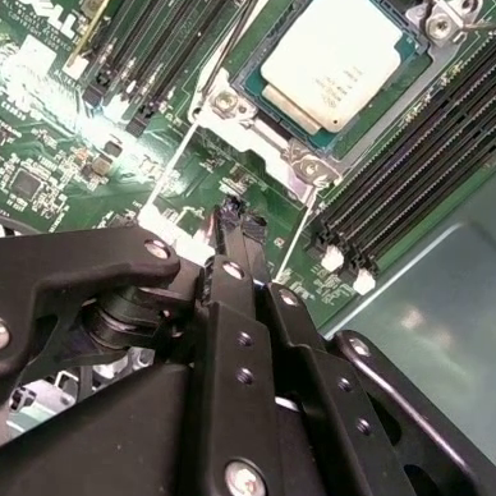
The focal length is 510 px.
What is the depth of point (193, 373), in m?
0.087
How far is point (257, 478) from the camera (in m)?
0.065
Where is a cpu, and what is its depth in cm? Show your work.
Position in the image: (341, 59)
Edge pixels: (292, 25), (375, 95)
Size in the image = √((375 − 292)² + (95 − 25)²) = 109 px
Real size ≈ 4.3 cm
Depth = focal length × real size ÷ size in the image = 510 × 4.3 ÷ 109 = 20.1 cm
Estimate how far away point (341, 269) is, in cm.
23.1
